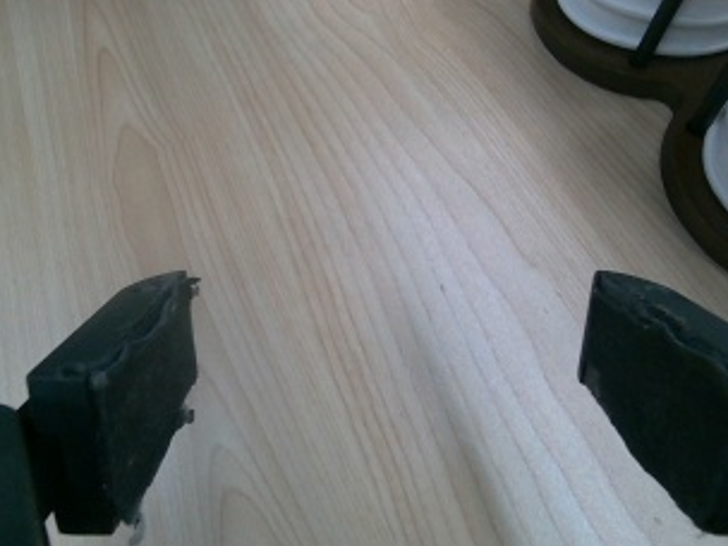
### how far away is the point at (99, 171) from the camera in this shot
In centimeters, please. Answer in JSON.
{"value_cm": 23.2}

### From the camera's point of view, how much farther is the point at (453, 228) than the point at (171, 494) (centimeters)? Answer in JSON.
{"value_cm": 3.1}

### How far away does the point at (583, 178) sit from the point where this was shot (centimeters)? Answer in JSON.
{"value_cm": 20.5}

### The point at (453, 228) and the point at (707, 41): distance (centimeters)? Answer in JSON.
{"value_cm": 12.0}

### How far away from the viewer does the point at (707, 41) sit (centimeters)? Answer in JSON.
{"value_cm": 20.2}

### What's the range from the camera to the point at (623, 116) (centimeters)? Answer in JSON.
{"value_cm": 21.5}

